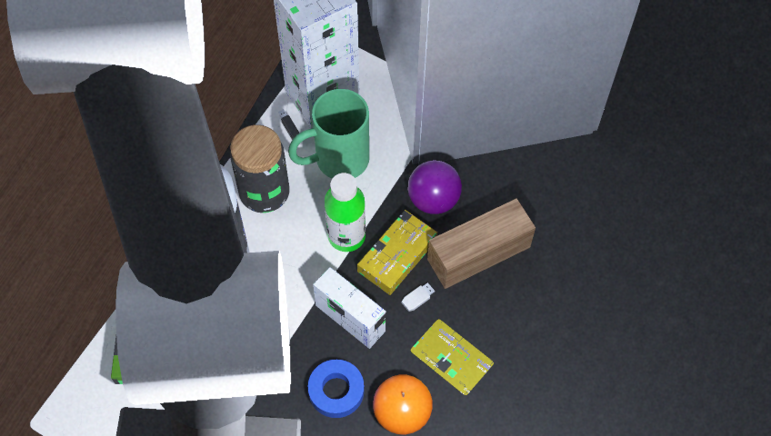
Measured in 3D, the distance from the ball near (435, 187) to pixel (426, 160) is 9 centimetres.
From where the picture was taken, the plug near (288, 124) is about 149 centimetres away.
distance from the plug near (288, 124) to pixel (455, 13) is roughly 36 centimetres
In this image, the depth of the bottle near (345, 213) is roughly 133 centimetres.
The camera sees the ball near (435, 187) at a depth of 139 centimetres.
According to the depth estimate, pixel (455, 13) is 120 centimetres from the camera.
